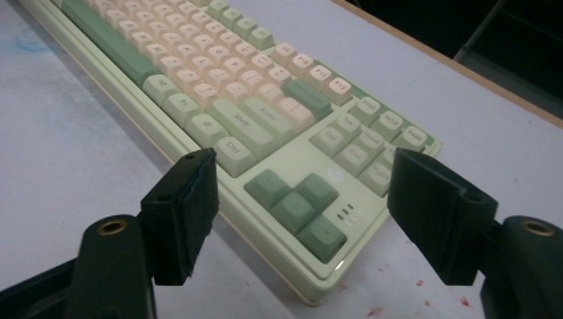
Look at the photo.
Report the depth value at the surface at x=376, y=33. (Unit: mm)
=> 415
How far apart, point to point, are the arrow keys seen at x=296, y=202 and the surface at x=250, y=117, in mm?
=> 69
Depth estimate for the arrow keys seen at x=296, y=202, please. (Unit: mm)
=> 148
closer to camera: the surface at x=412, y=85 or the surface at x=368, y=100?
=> surface at x=368, y=100
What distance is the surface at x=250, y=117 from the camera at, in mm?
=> 188
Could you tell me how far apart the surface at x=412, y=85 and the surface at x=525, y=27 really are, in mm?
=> 1364
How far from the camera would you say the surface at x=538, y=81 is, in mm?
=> 1296
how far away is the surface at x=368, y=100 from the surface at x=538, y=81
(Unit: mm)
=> 1577
